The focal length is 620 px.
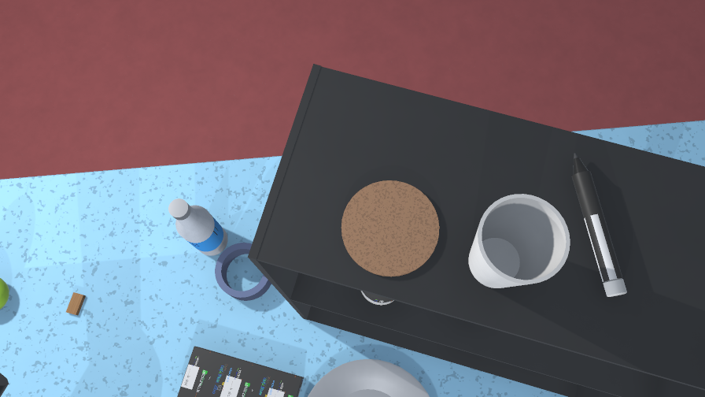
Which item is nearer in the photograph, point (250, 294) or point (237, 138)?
point (250, 294)

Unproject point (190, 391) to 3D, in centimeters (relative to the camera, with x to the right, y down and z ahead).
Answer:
(-27.6, 32.8, 105.9)

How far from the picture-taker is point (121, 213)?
118.5 centimetres

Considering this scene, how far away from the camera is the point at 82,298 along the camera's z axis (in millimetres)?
1131

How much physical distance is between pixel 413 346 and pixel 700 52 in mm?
1553

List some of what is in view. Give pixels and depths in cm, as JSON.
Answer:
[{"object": "bottle", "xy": [198, 227], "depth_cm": 100.9}, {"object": "coaster", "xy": [389, 228], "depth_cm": 55.3}, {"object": "marker", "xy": [597, 230], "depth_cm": 54.0}]

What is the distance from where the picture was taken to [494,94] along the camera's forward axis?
1.977 m

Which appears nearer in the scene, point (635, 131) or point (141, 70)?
point (635, 131)

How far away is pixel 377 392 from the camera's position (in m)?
1.089

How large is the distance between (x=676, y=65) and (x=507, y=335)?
1.572 metres

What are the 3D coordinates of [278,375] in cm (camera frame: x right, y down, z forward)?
(-12.7, 30.3, 106.5)

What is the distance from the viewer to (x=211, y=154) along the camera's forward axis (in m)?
1.926

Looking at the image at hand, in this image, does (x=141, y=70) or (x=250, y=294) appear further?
(x=141, y=70)

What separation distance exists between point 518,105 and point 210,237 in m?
1.244

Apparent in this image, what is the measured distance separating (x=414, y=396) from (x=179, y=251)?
50.4 centimetres

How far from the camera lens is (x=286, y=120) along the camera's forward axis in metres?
1.956

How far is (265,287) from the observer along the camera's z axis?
1.117 meters

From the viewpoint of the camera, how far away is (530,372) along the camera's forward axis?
3.589 ft
